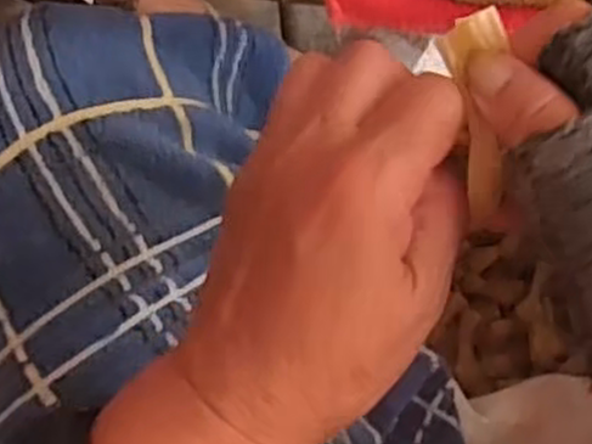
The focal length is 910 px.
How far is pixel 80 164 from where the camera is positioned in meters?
0.415

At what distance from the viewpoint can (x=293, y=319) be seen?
0.263 metres

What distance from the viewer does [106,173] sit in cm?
41.6

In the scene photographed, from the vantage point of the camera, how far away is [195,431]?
269mm

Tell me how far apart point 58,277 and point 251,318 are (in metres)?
0.166

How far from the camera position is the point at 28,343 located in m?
0.416

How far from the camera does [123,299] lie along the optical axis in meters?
0.413

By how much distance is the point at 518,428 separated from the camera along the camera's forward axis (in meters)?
0.489

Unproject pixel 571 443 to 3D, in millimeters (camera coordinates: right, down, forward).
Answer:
(154, 122, 500)

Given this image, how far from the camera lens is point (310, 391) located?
267mm

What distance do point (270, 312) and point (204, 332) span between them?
27mm

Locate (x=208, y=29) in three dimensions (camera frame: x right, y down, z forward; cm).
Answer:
(-4.4, -10.0, 47.6)

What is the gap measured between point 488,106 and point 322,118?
0.050 m

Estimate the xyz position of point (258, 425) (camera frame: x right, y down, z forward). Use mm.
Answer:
(-9, 56, 269)

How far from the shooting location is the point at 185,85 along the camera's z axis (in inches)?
18.12
